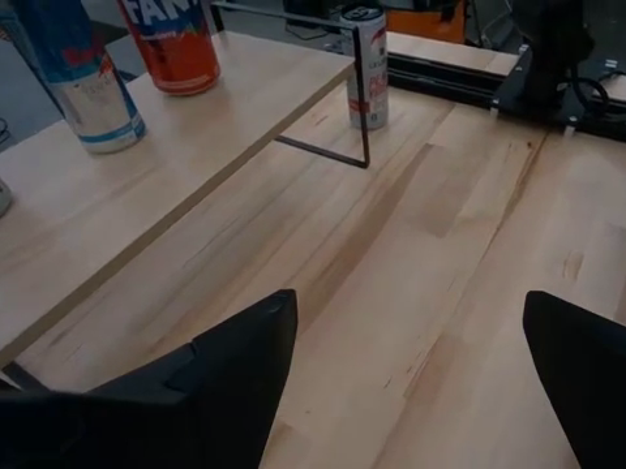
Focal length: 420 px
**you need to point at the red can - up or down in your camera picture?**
up

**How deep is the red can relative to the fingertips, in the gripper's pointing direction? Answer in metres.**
0.293 m

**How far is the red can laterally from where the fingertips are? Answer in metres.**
0.185 m left

